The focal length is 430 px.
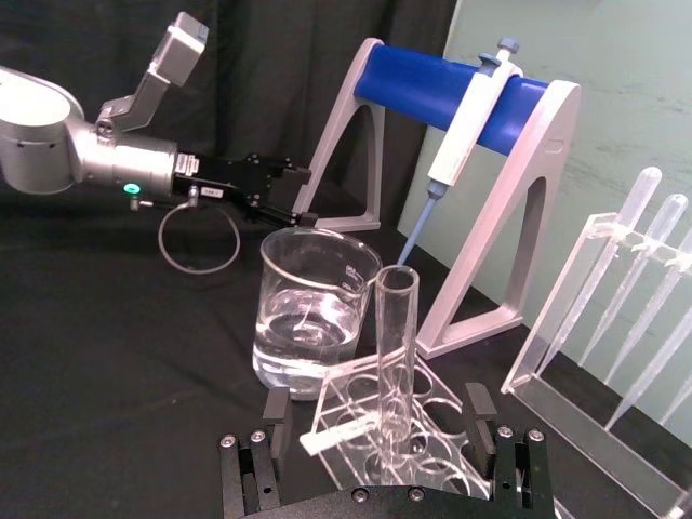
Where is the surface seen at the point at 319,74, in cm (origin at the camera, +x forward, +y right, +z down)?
(89.0, -5.4, -39.1)

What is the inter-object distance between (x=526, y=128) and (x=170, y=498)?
39.0 cm

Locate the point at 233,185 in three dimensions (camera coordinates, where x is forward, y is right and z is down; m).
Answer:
(0.434, -0.114, -0.076)

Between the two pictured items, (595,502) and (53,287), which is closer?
(595,502)

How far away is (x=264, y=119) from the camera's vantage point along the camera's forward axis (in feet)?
2.934

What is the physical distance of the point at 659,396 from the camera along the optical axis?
26.91 inches

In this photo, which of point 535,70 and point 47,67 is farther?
point 535,70

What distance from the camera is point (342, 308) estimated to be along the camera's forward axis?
31.2 cm

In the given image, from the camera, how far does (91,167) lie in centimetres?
38.7

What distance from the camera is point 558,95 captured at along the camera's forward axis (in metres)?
0.353

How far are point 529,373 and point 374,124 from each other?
384 mm

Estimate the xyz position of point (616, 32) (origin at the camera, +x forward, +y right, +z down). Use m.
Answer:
(0.675, 0.435, -0.364)

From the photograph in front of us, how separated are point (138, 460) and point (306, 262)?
0.192 meters

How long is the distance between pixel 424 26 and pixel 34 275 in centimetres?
87.3

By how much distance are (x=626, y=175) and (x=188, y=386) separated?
0.718 meters

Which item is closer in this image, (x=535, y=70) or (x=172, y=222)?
(x=172, y=222)

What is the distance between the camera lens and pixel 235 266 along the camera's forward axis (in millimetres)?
516

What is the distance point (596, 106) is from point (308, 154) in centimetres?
57.6

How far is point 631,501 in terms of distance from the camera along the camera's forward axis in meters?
0.334

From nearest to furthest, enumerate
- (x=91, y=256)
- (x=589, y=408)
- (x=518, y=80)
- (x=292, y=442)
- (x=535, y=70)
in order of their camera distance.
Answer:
(x=292, y=442) → (x=518, y=80) → (x=589, y=408) → (x=91, y=256) → (x=535, y=70)

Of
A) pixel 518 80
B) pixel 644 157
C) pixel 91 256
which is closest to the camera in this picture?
pixel 518 80

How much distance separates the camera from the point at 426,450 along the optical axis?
333mm

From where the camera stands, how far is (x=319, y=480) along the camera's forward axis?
295 mm
